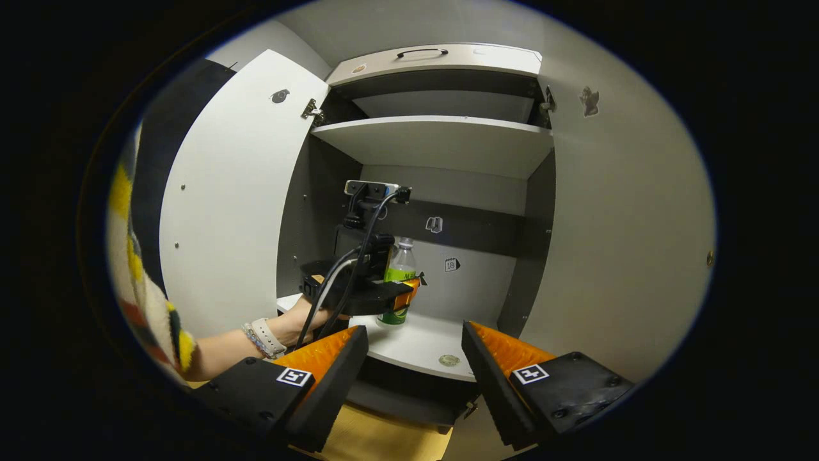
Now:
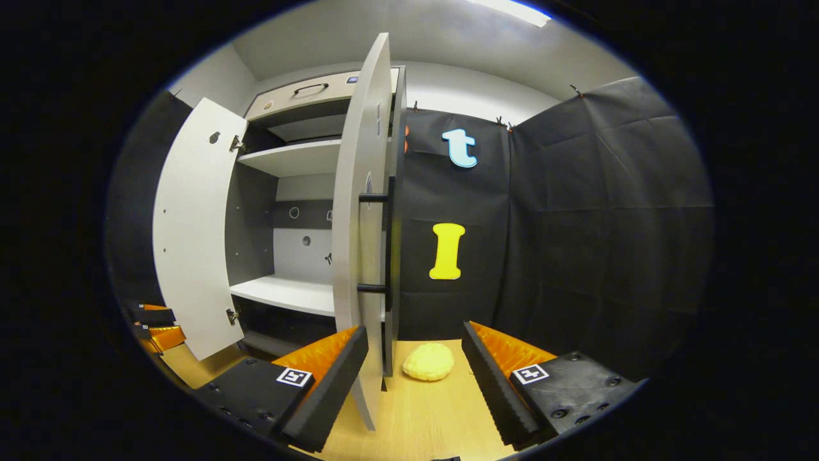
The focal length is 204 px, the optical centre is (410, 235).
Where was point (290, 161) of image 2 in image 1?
[385, 140]
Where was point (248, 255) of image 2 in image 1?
[310, 261]
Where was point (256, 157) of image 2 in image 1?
[340, 129]
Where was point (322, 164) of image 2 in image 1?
[428, 152]
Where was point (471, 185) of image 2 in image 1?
hidden
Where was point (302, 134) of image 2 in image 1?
[399, 114]
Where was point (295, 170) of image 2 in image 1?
[389, 157]
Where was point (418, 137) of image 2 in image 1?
hidden
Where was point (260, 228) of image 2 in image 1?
[331, 226]
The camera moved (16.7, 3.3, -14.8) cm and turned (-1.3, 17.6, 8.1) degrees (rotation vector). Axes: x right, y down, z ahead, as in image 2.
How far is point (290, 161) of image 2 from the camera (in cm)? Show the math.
Match in image 1: (385, 140)
Lens distortion: too large to triangulate
Estimated depth ≈ 49.5 cm
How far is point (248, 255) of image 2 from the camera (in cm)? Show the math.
Match in image 1: (310, 261)
Lens distortion: too large to triangulate
Estimated depth ≈ 51.8 cm
